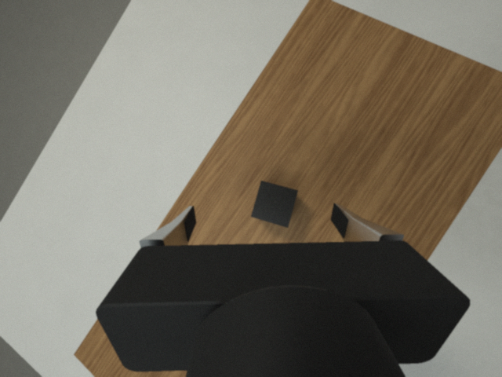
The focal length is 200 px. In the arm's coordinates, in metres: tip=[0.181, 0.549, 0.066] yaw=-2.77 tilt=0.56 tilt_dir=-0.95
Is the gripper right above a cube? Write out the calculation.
Cube: pixel (274, 203)
Going straight down, the gripper lands at: (270, 210)
Offset right in the image ≈ 0.005 m
Offset up in the image ≈ 0.009 m
Image right, in the arm's axes = (cos(yaw), sin(yaw)) = (cos(-2.77), sin(-2.77)) = (-0.932, -0.363)
Image up, in the arm's axes = (-sin(yaw), cos(yaw)) = (0.363, -0.932)
Move = offset right × image right + offset up × image up = 0.005 × (-0.932, -0.363) + 0.009 × (0.363, -0.932) = (-0.001, -0.010) m
Goal = tip + move = (0.181, 0.549) + (-0.001, -0.010) = (0.180, 0.539) m
Length of the move = √((-0.001)² + (-0.010)²) = 0.010 m
Lined up (within 0.02 m)? 0.010 < 0.02, so yes
